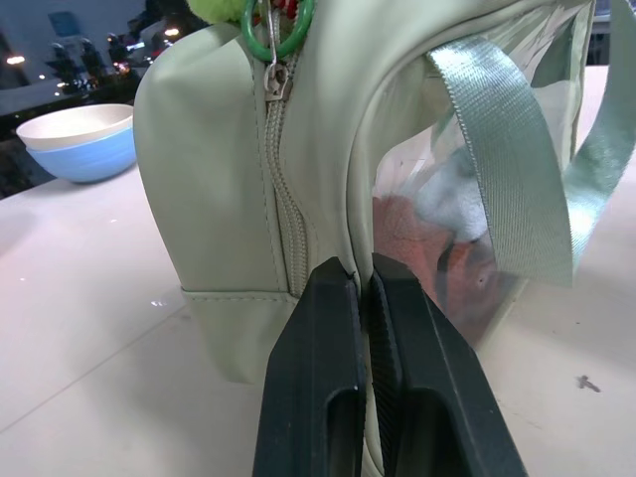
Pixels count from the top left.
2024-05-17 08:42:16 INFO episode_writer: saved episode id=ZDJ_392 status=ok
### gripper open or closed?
The gripper is closed, with its fingers pinched on thin material.

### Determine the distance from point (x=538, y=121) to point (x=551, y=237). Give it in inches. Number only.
1.3

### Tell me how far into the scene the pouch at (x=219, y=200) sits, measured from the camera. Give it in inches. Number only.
4.8

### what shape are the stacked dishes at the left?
They're round bowls.

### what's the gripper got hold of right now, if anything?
It's pinching the edge of a pale green bag.

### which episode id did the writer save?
The saved episode id is ZDJ_392.

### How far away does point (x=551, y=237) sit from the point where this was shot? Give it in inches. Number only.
4.2

